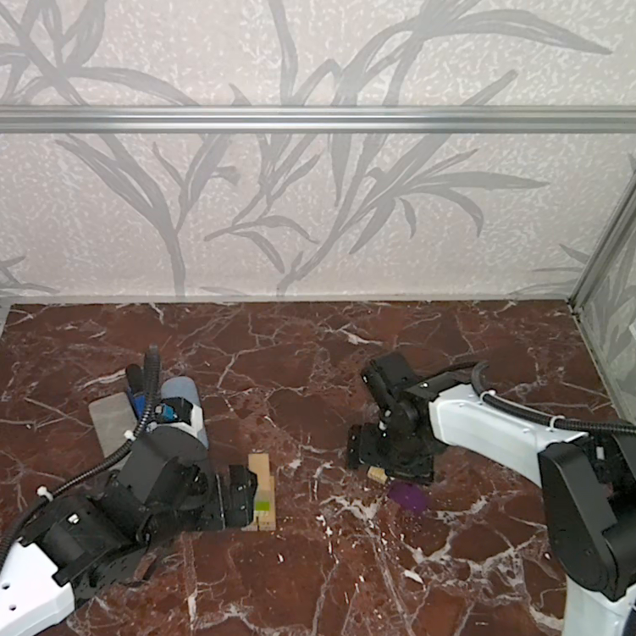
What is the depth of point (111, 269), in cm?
122.7
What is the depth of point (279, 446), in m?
1.03
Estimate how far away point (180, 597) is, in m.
0.87
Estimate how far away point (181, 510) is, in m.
0.64
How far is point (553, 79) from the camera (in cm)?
94.9
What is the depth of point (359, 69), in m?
0.93
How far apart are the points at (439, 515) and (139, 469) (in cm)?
57.0
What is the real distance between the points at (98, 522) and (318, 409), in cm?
59.8
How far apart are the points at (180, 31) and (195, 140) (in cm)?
16.8
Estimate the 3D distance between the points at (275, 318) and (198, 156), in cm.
34.3
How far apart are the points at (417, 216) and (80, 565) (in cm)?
88.3
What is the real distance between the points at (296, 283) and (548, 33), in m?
0.59
